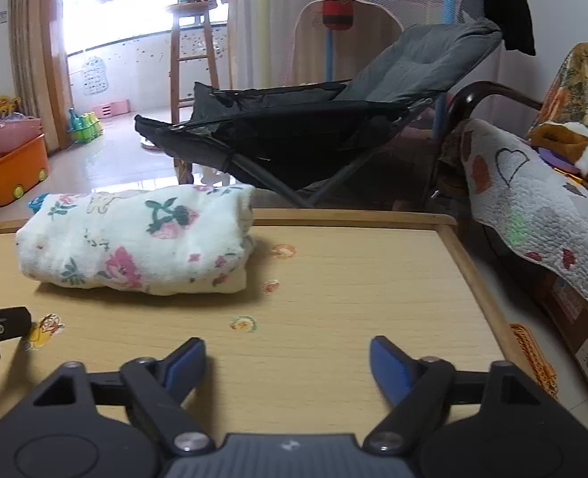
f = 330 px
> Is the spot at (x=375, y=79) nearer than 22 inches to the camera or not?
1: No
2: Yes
1
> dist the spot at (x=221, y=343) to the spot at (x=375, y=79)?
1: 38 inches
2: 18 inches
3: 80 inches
1
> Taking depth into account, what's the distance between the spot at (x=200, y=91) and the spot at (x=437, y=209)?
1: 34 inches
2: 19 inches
1
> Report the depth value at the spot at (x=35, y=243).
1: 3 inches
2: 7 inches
2
